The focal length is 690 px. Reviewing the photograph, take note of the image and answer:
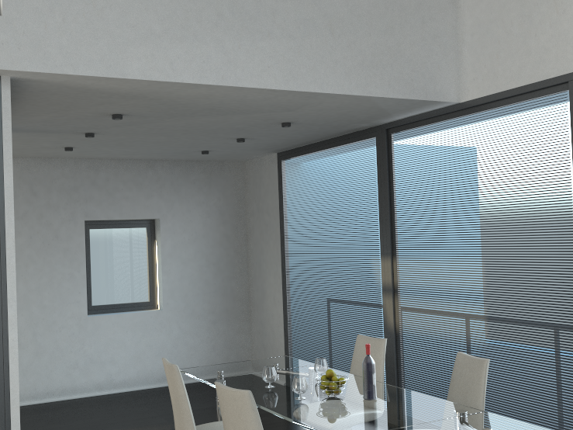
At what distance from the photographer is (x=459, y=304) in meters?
5.46

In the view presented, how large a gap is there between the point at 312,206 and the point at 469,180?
2302 mm

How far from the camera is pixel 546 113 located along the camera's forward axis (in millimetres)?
4708

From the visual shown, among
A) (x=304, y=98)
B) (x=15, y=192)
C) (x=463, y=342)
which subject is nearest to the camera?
(x=304, y=98)

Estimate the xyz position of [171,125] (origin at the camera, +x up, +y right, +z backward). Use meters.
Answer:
(0.76, -0.97, -5.81)

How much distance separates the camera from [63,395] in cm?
756

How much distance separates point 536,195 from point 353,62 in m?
1.56

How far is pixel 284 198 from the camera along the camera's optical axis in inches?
310

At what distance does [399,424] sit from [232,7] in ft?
9.03

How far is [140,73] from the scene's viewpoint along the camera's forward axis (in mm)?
4141

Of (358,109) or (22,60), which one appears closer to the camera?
(22,60)

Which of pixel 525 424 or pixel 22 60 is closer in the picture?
pixel 525 424

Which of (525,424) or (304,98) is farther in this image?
(304,98)

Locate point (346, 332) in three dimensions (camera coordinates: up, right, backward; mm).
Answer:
(-1156, 593, -6783)

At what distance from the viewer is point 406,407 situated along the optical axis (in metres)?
3.86

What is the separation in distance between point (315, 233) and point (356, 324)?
1.14m

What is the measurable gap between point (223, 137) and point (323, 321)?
2.18 metres

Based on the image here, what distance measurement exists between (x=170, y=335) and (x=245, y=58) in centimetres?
459

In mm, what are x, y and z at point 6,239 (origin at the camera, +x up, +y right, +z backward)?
(-139, -1599, -3864)

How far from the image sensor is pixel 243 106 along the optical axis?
5.13 m

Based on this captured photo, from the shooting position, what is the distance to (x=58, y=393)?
7536 millimetres

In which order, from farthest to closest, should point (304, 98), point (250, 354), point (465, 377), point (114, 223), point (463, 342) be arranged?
point (250, 354) > point (114, 223) > point (463, 342) > point (304, 98) > point (465, 377)

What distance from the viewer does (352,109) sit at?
5464 millimetres
